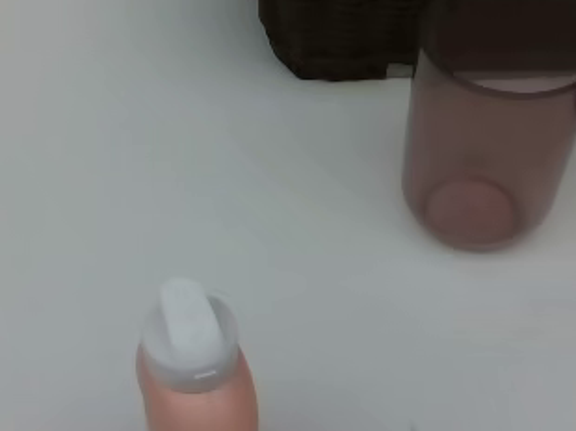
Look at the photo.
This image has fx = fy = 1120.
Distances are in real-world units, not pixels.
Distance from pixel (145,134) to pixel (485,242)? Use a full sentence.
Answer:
Measured point to point, pixel (485,242) and pixel (145,134) are 163 mm apart.
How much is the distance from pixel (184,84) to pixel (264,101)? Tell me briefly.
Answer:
From pixel (184,84) to pixel (264,101) it is 40 mm.
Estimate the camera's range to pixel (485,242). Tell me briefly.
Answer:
The distance between the lens and pixel (485,242) is 470 mm.
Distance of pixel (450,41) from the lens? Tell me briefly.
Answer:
The camera depth at pixel (450,41) is 427 mm.
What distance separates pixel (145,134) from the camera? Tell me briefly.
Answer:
The z-distance from the camera to pixel (145,134) is 519 mm.
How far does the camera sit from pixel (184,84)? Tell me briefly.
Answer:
Pixel (184,84) is at a depth of 542 mm.
